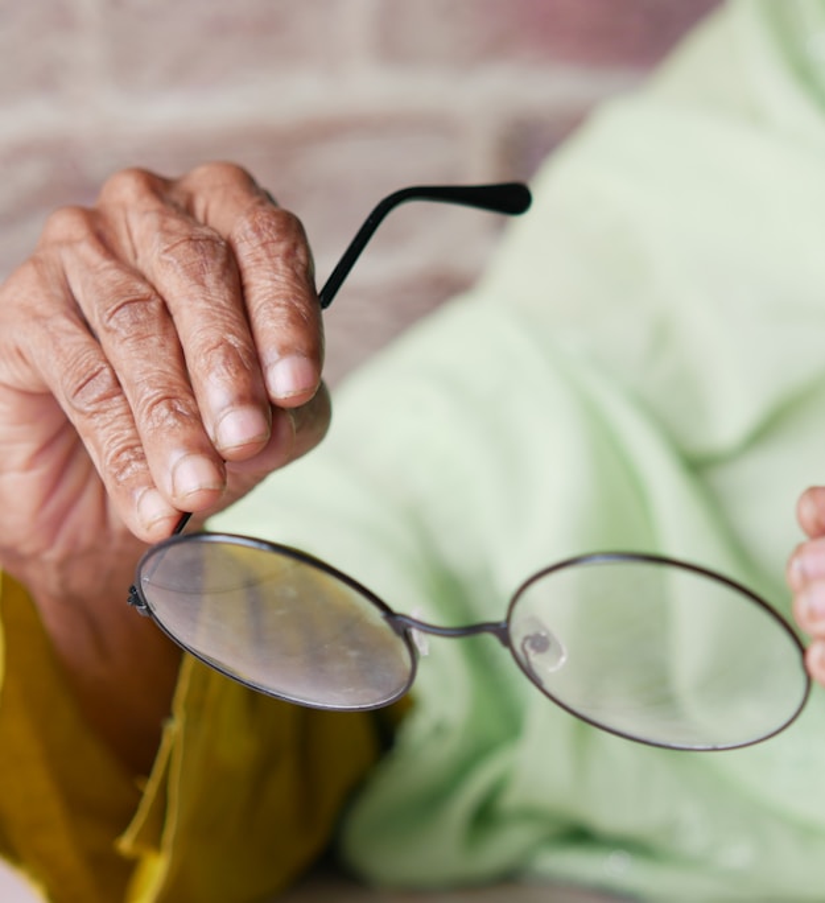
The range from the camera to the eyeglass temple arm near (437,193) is eleven inches.
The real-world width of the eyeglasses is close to four inches.
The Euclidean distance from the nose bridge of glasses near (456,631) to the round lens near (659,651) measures two inches.
